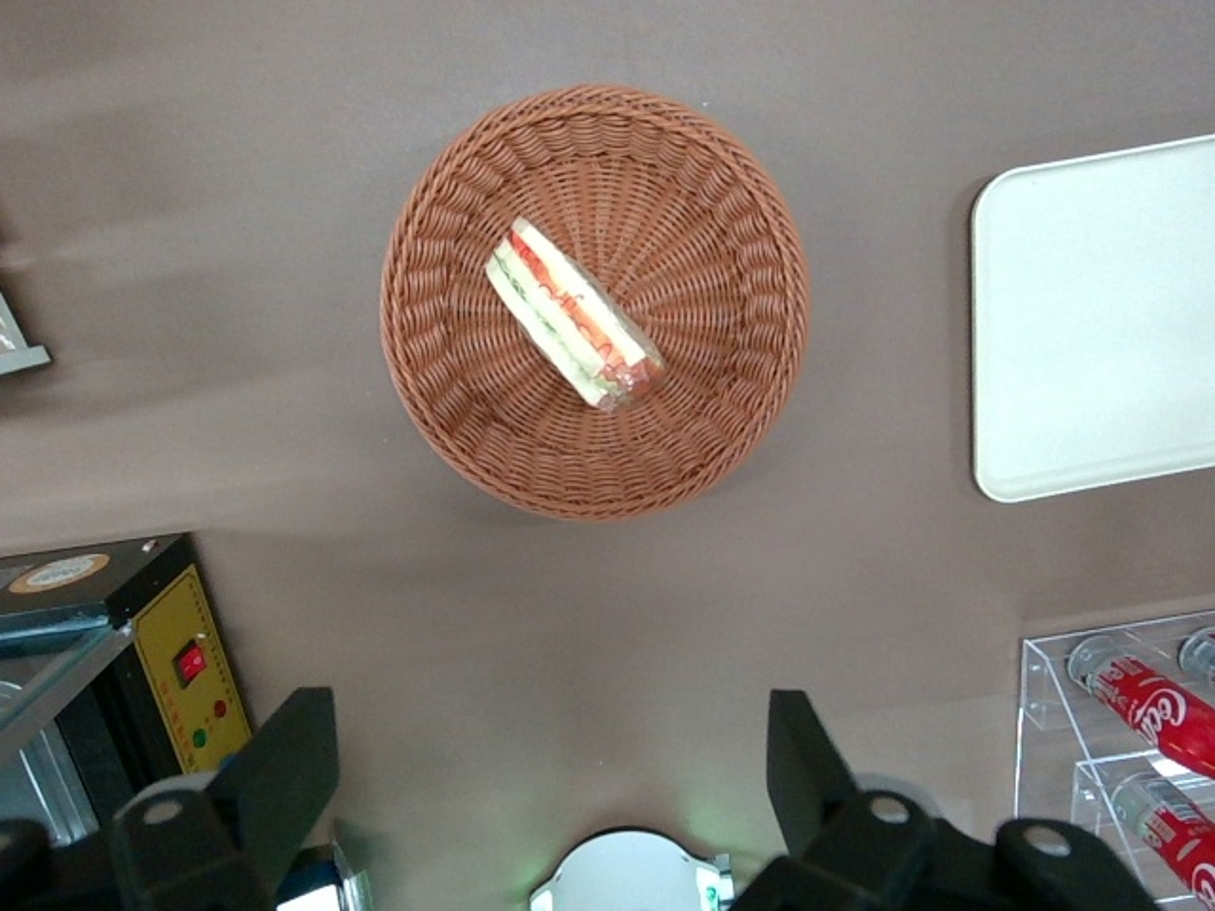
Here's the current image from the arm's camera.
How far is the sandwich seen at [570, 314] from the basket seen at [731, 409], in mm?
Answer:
156 mm.
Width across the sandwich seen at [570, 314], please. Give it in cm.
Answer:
5.4 cm.
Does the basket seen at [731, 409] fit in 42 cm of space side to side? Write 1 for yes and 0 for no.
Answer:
1
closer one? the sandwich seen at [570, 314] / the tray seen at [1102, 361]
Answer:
The sandwich.
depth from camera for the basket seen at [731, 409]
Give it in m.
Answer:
0.550 m.
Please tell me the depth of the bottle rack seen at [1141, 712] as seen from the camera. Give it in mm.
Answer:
593 mm.
